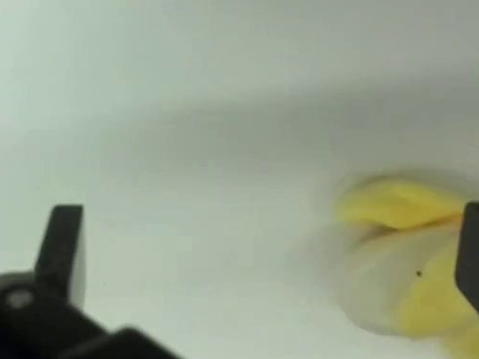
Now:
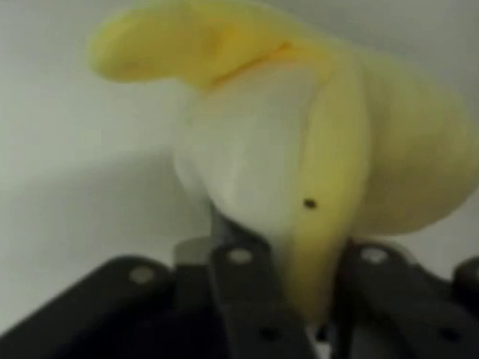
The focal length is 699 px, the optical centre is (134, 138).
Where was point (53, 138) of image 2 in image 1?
[207, 235]
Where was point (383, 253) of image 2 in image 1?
on the gripper
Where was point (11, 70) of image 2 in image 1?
[181, 192]
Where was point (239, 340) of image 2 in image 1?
on the gripper
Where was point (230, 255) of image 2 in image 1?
on the gripper
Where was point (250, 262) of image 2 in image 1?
on the gripper
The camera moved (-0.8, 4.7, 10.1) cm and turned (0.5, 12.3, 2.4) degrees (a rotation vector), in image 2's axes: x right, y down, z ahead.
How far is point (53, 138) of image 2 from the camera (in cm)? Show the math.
Match in image 1: (207, 235)
Lens distortion: small
Corrected for the turn = (207, 235) rotated by (-0.5, -12.3, -2.4) degrees = (61, 241)
Shift in y = 241 - 138 = 103 px
Pixels from centre = 241 - 138 = 103 px
Depth = (focal length * move down - pixels from centre * move ahead) / shift = (699 * 4.7 - 103 * 10.1) / 103 = (3285.3 - 1040.3) / 103 = 2245 / 103 = 21.8 cm
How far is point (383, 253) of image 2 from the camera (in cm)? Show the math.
Match in image 1: it moves with the camera, so can't triangulate
Estimated depth ≈ 12.9 cm
